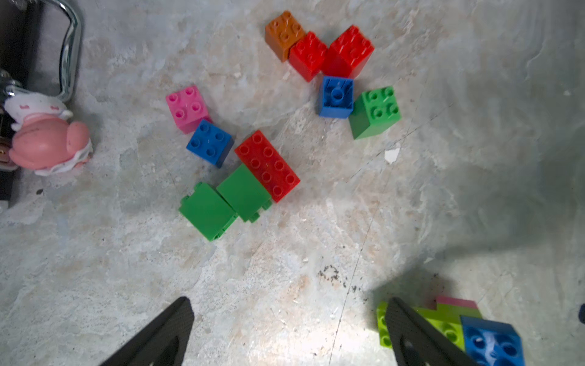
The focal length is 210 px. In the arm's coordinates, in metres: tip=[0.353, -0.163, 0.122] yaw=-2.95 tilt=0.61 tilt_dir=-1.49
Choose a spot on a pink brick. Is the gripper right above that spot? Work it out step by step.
Pink brick: at (186, 102)
Going straight down, the gripper lands at: (280, 256)
Offset right in the image ≈ -0.093 m
Offset up in the image ≈ 0.141 m
Image right, in the arm's axes = (cos(yaw), sin(yaw)) = (cos(-2.95), sin(-2.95)) = (-0.982, -0.190)
Image up, in the arm's axes = (-sin(yaw), cos(yaw)) = (0.190, -0.982)
Move = offset right × image right + offset up × image up = -0.093 × (-0.982, -0.190) + 0.141 × (0.190, -0.982) = (0.118, -0.121) m
Goal = tip + move = (0.353, -0.163) + (0.118, -0.121) = (0.471, -0.284) m
Length of the move = √(0.118² + (-0.121)²) = 0.169 m
Lined up (within 0.02 m)? 0.169 ≥ 0.02, so no
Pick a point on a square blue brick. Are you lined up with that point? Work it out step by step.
Square blue brick: at (336, 93)
Going straight down, the gripper lands at: (280, 256)
Offset right in the image ≈ 0.057 m
Offset up in the image ≈ 0.157 m
Image right, in the arm's axes = (cos(yaw), sin(yaw)) = (cos(-2.95), sin(-2.95)) = (-0.982, -0.190)
Image up, in the arm's axes = (-sin(yaw), cos(yaw)) = (0.190, -0.982)
Move = offset right × image right + offset up × image up = 0.057 × (-0.982, -0.190) + 0.157 × (0.190, -0.982) = (-0.026, -0.165) m
Goal = tip + move = (0.353, -0.163) + (-0.026, -0.165) = (0.327, -0.328) m
Length of the move = √((-0.026)² + (-0.165)²) = 0.167 m
Lined up (within 0.02 m)? 0.167 ≥ 0.02, so no
